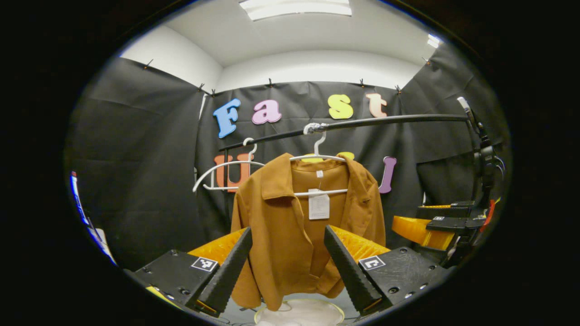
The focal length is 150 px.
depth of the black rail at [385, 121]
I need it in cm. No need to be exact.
25 cm
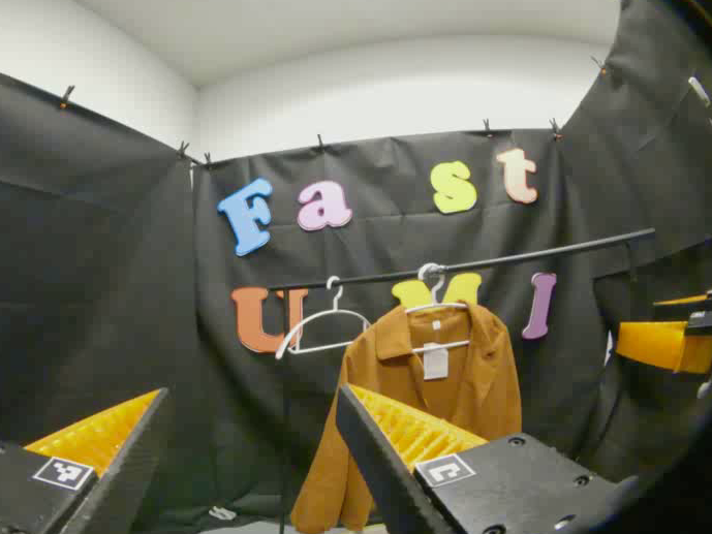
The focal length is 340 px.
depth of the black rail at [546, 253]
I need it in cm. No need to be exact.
51 cm
